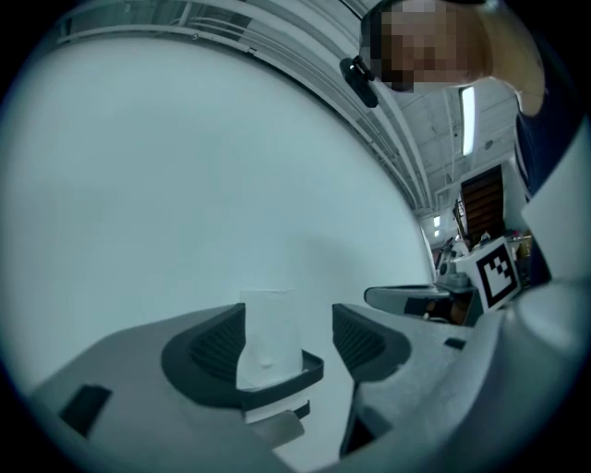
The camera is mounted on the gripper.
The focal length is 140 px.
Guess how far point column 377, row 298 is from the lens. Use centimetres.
15.5

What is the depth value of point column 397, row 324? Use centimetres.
4.8

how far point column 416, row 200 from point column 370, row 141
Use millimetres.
1899

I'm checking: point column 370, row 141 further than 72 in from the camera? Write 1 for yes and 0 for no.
0

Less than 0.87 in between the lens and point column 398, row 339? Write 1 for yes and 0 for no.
0

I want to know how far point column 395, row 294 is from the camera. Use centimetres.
13.8

